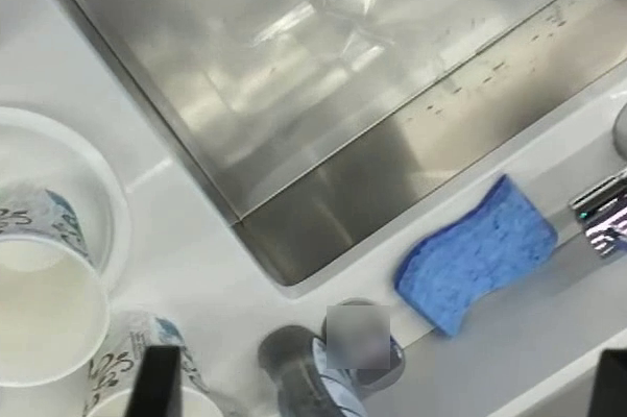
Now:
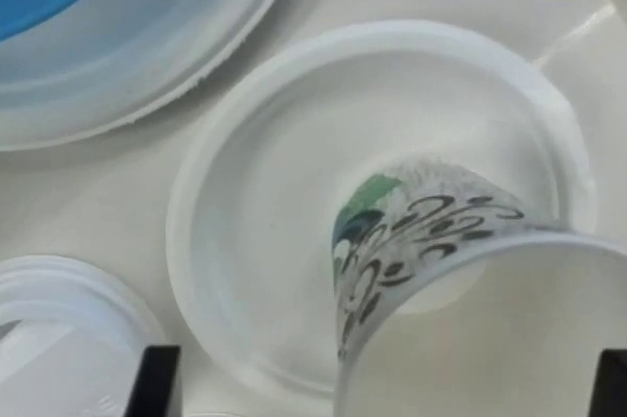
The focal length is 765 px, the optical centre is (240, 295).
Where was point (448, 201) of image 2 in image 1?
[1, 214]
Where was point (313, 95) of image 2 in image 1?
out of view
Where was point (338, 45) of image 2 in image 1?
out of view
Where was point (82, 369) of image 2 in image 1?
out of view
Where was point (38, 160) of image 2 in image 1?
out of view
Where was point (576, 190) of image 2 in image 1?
[119, 204]
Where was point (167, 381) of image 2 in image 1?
on the gripper
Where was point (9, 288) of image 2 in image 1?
out of view
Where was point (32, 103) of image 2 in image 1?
out of view
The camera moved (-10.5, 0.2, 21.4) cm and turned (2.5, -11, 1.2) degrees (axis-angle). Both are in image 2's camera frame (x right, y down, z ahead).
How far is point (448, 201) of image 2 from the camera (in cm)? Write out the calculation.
In image 1: (1, 214)
Lens distortion: small
Without the rotation = (1, 214) rotated by (-2.5, 11, -1.2) degrees = (154, 254)
Disparity in x = 154 - 448 = -294 px
Pixels from centre = 154 - 240 = -86 px
Depth = (focal length * move right - pixels from centre * move ahead) / disparity = (765 * (-10.5) - (-86) * 21.4) / (-294) = (-8032.5 - (-1840.4)) / (-294) = -6192.1 / (-294) = 21.1 cm
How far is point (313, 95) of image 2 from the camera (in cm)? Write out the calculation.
In image 1: out of view, so can't triangulate
Estimated depth ≈ 26.1 cm
